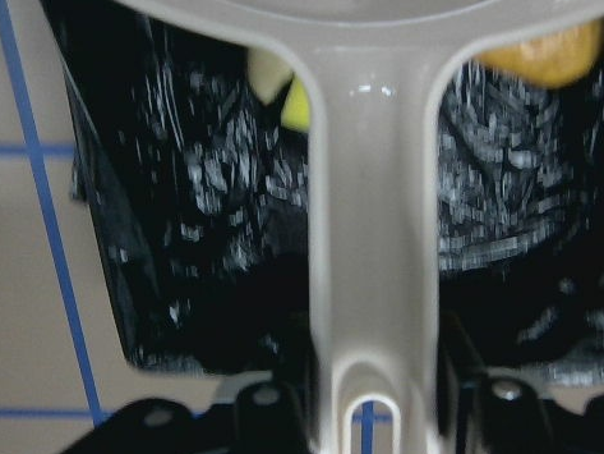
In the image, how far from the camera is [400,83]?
144 mm

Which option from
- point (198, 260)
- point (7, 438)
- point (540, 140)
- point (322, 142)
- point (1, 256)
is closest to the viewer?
point (322, 142)

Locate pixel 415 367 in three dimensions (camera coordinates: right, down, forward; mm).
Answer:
(28, 35, 146)

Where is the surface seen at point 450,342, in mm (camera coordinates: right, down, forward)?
(34, 26, 135)

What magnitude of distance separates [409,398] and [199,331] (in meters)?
0.281

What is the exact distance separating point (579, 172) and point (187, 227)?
0.816 feet

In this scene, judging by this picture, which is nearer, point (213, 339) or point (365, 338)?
point (365, 338)

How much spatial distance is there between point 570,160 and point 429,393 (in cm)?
26.6

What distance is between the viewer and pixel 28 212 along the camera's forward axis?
1.485ft

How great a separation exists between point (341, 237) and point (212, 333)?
11.03 inches

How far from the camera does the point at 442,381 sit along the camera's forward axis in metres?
0.133

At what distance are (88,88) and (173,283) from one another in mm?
134

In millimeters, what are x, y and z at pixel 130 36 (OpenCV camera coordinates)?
(-98, -109, 340)

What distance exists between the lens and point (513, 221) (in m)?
0.377

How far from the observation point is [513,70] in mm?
341

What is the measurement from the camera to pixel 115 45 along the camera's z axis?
0.343 m

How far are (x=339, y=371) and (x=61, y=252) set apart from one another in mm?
373

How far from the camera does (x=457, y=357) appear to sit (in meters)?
0.128

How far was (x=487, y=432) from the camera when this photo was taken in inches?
3.77

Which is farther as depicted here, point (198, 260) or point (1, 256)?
point (1, 256)

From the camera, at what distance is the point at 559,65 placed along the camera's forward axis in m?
0.334

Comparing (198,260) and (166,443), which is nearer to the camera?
(166,443)

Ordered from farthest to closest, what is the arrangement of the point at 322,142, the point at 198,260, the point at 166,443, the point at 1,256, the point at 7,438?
the point at 7,438 > the point at 1,256 > the point at 198,260 > the point at 322,142 > the point at 166,443
